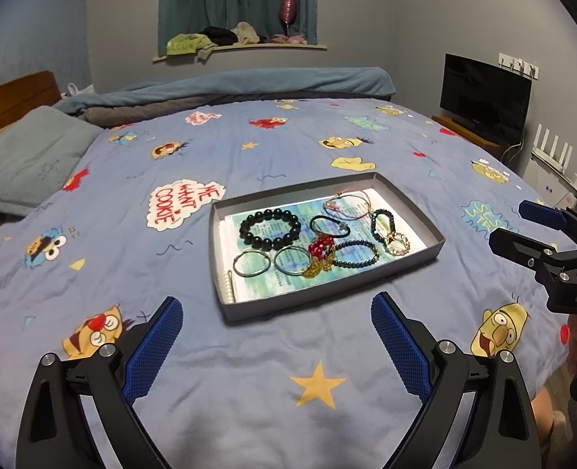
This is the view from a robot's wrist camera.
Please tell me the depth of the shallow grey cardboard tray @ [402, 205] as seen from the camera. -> 364 millimeters
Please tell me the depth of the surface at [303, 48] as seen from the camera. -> 1811 millimeters
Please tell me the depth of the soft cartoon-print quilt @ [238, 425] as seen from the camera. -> 161 millimeters
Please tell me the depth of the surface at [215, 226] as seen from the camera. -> 348 millimeters
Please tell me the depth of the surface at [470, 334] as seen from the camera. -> 209 millimeters
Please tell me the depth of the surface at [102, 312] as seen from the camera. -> 235 millimeters
